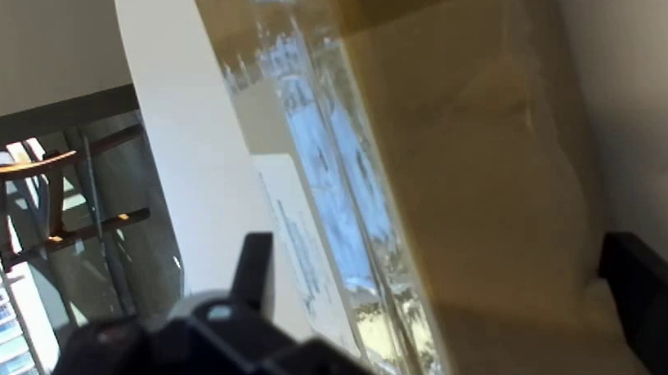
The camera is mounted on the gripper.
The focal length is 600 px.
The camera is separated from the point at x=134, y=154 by 318.0 cm.
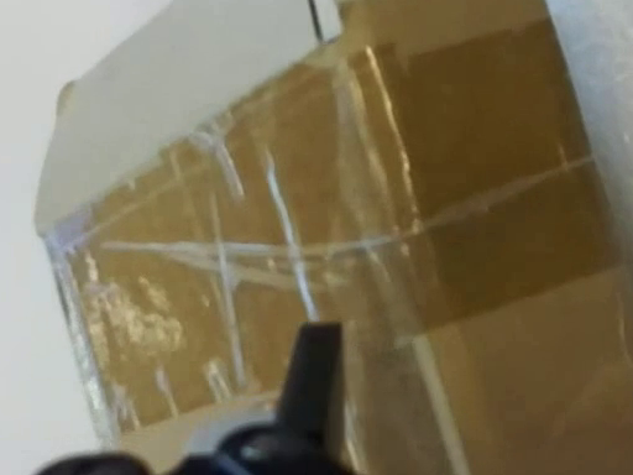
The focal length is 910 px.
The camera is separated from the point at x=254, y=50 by 17.6 cm.
